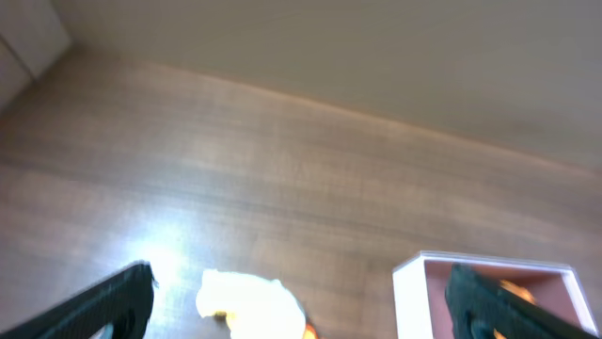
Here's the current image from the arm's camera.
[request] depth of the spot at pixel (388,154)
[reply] 54.1 cm.
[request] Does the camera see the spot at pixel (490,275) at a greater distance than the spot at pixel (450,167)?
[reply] No.
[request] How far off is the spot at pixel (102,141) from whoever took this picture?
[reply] 49.7 cm.
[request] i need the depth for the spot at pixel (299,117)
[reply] 56.4 cm.
